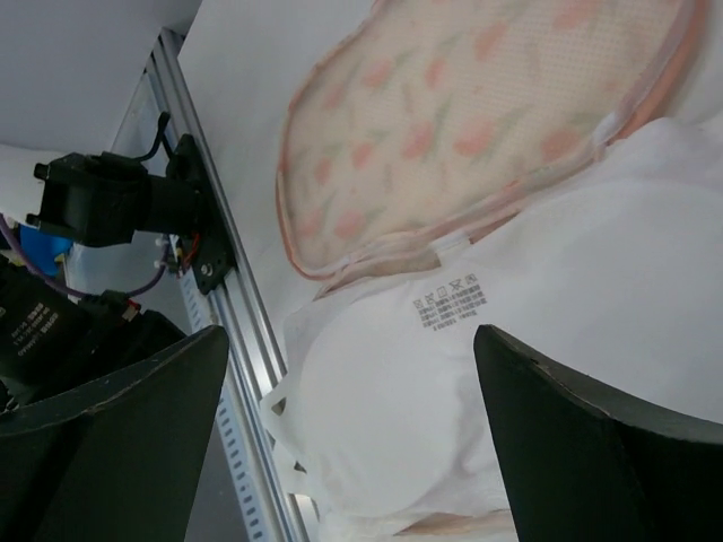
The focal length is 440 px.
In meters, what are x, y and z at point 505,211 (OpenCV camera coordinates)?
(0.076, -0.033, 0.234)

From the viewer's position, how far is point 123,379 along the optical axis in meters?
0.095

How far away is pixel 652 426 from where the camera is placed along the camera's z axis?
0.071 m

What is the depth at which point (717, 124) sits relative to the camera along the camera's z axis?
18.2cm

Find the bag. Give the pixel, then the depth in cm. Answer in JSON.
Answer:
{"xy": [452, 125], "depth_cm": 27.5}

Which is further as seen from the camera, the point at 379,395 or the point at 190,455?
the point at 379,395

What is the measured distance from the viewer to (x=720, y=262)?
0.156 meters

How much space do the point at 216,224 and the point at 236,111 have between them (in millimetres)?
122

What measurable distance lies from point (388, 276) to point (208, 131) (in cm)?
35.3

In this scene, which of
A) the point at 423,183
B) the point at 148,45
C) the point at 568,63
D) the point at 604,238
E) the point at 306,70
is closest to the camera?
the point at 604,238

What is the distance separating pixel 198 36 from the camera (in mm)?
543

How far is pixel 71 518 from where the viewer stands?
0.222 feet

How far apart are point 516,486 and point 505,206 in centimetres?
15.8

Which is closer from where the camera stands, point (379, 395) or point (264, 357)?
point (379, 395)

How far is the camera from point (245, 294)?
445 millimetres

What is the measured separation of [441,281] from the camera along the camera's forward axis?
225 mm

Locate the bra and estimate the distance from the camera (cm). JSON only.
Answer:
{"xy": [452, 395], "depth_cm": 22.3}

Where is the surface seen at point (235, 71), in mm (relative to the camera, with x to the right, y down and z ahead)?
(-135, -219, 473)

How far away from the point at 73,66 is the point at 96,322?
533mm
